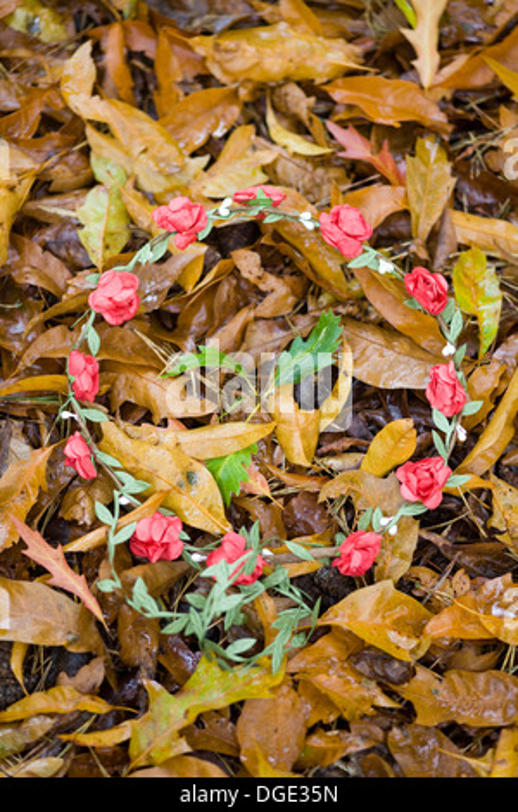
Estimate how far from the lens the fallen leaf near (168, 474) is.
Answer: Along the camera's viewing axis, the fallen leaf near (168, 474) is 54.4 cm out.
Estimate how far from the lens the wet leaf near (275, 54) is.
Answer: Along the camera's viewing axis, the wet leaf near (275, 54) is 62.2 cm out.
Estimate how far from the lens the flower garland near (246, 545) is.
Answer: Along the camera's viewing axis, the flower garland near (246, 545) is 53.1 cm out.
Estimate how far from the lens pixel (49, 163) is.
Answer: Along the camera's viewing axis, pixel (49, 163) is 60.7 cm out.
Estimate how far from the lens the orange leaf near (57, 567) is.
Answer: Along the camera's viewing axis, the orange leaf near (57, 567) is 53.1 cm out.
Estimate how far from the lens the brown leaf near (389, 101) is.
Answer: Along the camera's viewing axis, the brown leaf near (389, 101) is 62.0 cm out.
